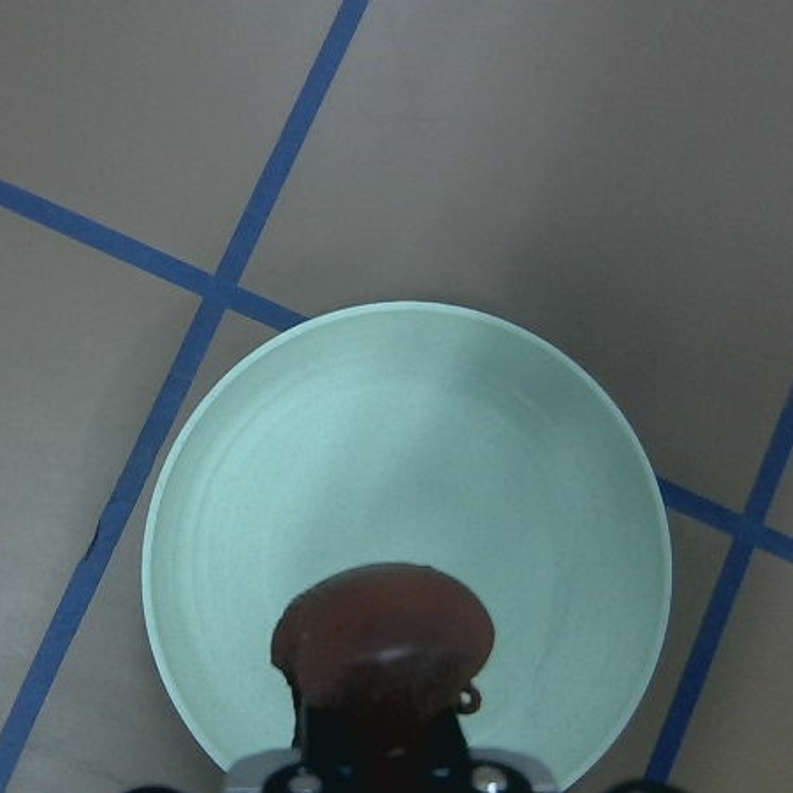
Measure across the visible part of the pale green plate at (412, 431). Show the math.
True size ≈ 19.6 cm
Edge pixels: (149, 525), (668, 555)
Size in the image = √((668 − 149)² + (555 − 525)²) = 520 px
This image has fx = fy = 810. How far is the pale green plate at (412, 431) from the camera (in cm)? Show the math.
Distance from the camera = focal length × true size / size in the image = 810 × 19.6 / 520 = 30.5 cm
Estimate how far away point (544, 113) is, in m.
0.34
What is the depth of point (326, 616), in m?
0.15
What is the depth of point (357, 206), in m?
0.33
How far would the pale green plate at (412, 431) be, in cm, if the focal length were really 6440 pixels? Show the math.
Distance from the camera = focal length × true size / size in the image = 6440 × 19.6 / 520 = 242.7 cm
